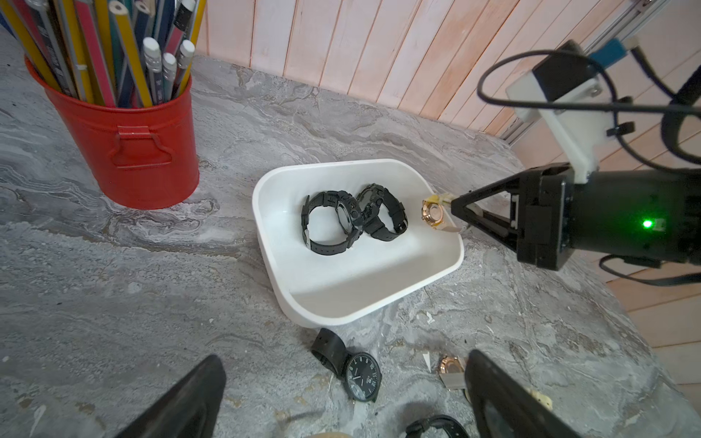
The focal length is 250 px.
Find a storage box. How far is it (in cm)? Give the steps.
Position in the image: (341, 281)
Endpoints: (332, 162), (382, 307)
Apparent size = sqrt((382 - 332)^2 + (307 - 162)^2) = 153 px
Physical size: about 16.2 cm
Distance = focal length * physical size / apparent size = 250 * 16.2 / 153 = 26.5 cm
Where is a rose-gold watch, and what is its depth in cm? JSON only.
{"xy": [433, 215], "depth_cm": 29.1}
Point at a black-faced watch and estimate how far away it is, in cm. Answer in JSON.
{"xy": [361, 375], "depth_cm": 24.0}
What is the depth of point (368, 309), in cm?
21.5
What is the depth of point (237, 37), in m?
0.41
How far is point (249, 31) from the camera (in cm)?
41.1
